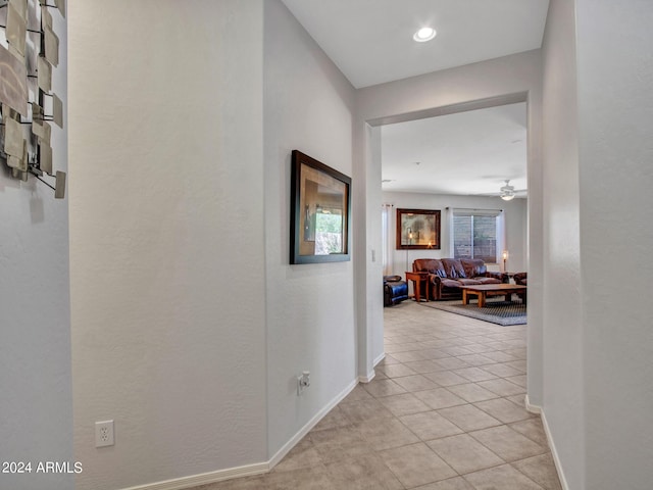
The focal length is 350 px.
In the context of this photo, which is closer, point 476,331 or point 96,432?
point 96,432

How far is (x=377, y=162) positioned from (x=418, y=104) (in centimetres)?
76

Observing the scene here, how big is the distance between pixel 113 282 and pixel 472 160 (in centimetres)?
554

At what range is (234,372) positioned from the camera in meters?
1.82

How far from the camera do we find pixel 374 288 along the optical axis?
343cm

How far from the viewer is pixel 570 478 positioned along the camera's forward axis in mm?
1571

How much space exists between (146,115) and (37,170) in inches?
42.2

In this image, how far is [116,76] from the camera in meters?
1.66

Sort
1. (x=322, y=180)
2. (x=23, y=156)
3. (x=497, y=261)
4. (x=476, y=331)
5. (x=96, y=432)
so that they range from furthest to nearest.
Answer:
(x=497, y=261), (x=476, y=331), (x=322, y=180), (x=96, y=432), (x=23, y=156)

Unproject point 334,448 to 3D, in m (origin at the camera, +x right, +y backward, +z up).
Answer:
(0.05, -2.09, -1.21)

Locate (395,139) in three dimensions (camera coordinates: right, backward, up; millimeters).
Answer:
(902, -4617, 1384)

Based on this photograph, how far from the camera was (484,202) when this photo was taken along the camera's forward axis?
382 inches

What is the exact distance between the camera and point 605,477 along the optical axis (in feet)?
4.25

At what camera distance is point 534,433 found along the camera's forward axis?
227cm

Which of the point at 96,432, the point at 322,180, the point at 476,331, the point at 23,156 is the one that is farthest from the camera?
the point at 476,331

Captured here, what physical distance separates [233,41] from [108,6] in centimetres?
57

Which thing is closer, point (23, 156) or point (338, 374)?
point (23, 156)

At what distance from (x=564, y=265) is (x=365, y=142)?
1.94 m

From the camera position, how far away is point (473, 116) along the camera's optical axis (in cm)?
390

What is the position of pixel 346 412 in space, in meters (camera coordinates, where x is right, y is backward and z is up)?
(0.14, -2.56, -1.22)

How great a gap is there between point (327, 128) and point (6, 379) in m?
2.37

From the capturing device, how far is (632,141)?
1.28 m
